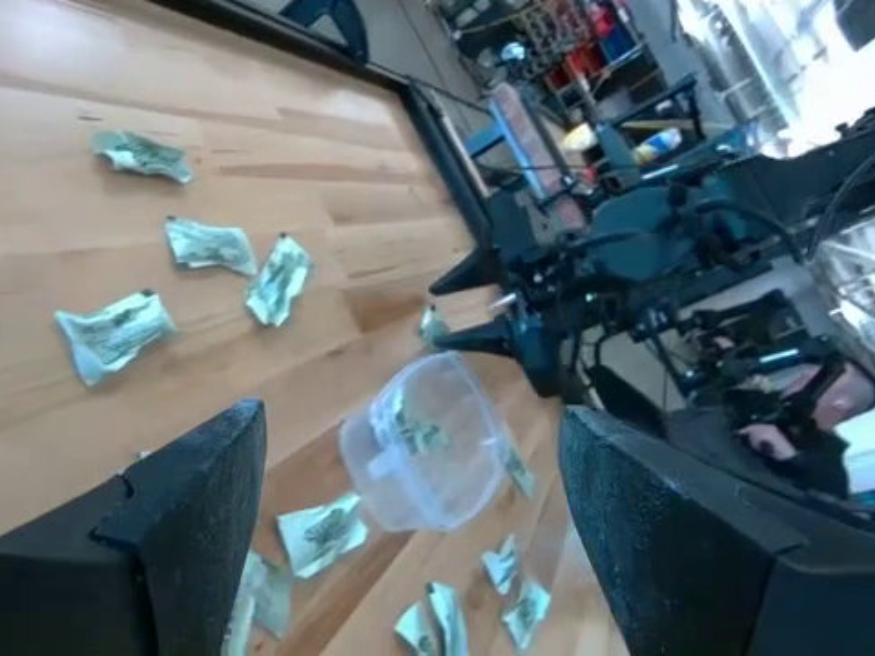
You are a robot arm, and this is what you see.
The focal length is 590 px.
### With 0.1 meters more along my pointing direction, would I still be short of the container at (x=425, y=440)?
yep

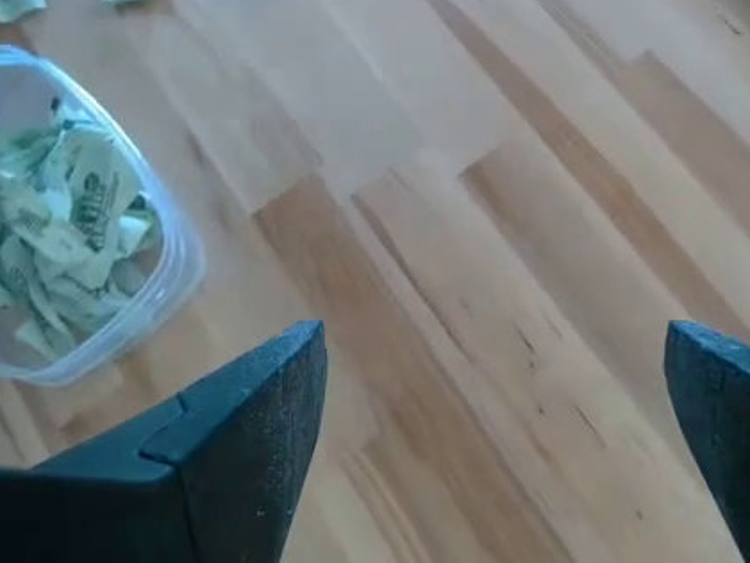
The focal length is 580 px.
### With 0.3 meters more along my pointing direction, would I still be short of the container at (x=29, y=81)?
nope

